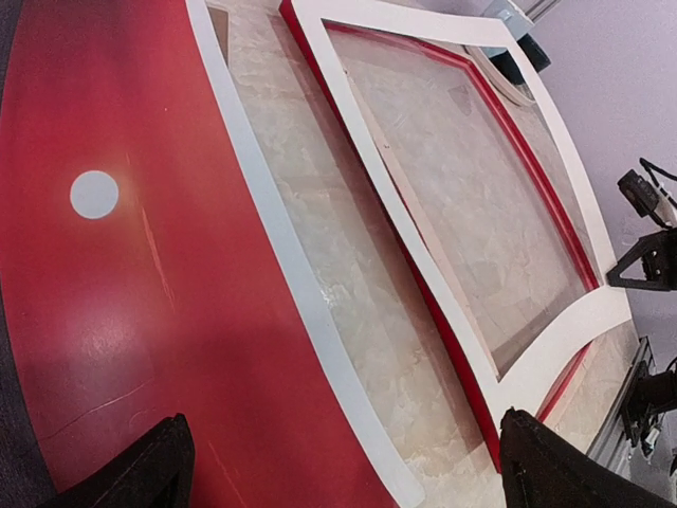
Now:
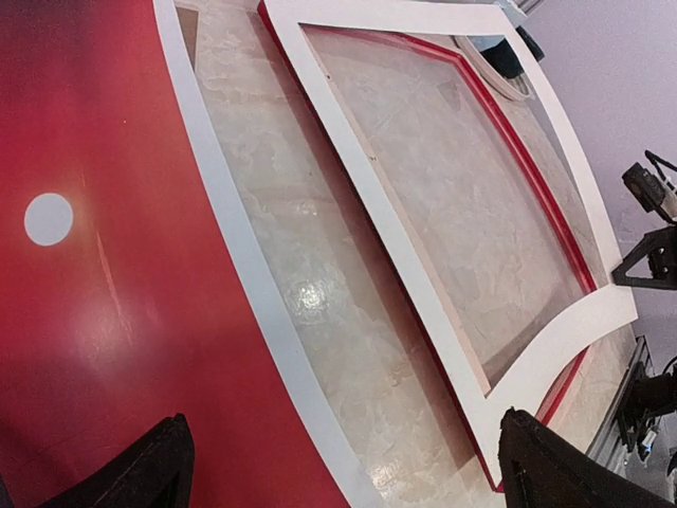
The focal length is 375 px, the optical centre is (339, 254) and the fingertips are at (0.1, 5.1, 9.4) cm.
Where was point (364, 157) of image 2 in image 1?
[378, 155]
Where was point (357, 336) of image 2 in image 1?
[381, 315]
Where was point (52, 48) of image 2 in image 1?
[92, 39]
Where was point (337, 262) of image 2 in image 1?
[362, 247]
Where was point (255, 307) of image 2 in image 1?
[290, 282]
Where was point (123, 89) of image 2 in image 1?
[162, 80]
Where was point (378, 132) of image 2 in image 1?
[395, 130]
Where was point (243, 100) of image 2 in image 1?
[273, 95]
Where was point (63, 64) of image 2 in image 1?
[104, 54]
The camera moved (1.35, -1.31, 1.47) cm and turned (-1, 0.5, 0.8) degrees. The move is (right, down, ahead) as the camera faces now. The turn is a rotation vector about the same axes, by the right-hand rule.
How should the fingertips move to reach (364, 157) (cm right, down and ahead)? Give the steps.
Same point in image 1: (378, 155)
Lens distortion: too large to triangulate
Depth by eye ≈ 26.3 cm
Right of the camera ≈ 1.8 cm
Down from the camera ≈ -7.0 cm
Offset = (right, down, depth) - fingertips = (1.8, -7.0, 26.3) - (0.1, 5.1, 9.4) = (1.7, -12.1, 16.9) cm
Between the fingers? no
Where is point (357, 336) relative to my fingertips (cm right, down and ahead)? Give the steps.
Same point in image 1: (381, 315)
Lens distortion: small
Corrected for the turn = (381, 315) rotated by (1, -0.5, -0.8) degrees = (378, 308)
Parallax in y = 308 - 336 = -28 px
Pixels from centre = 308 - 254 = 54 px
Depth = (focal length × move down - pixels from centre × move ahead) / parallax = (375 × (-1.31) - 54 × 1.47) / (-28) = (-491.25 - 79.38) / (-28) = -570.63 / (-28) = 20.4 cm
Right of the camera = (x - centre x) × depth / focal length = (357 - 339) × 20.4 / 375 = 1.0 cm
Down from the camera = (y - centre y) × depth / focal length = (336 - 254) × 20.4 / 375 = 4.5 cm
Offset = (right, down, depth) - fingertips = (1.0, 4.5, 20.4) - (0.1, 5.1, 9.4) = (0.9, -0.6, 11.0) cm
Between the fingers? no
